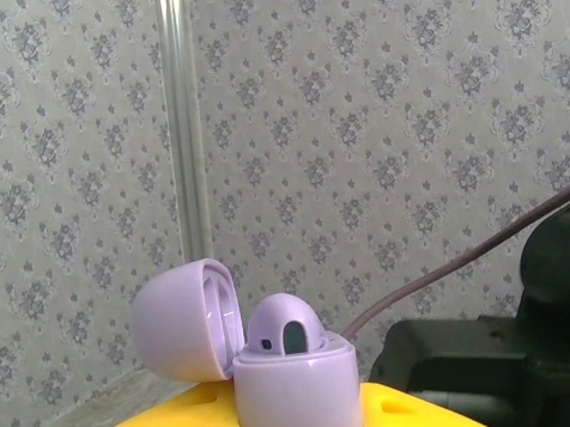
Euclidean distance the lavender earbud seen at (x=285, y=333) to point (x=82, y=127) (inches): 27.1
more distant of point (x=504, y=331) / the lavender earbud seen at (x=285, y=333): point (x=504, y=331)
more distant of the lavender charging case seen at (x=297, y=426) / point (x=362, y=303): point (x=362, y=303)
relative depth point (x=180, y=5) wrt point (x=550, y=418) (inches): 24.0
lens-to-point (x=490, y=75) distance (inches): 24.1
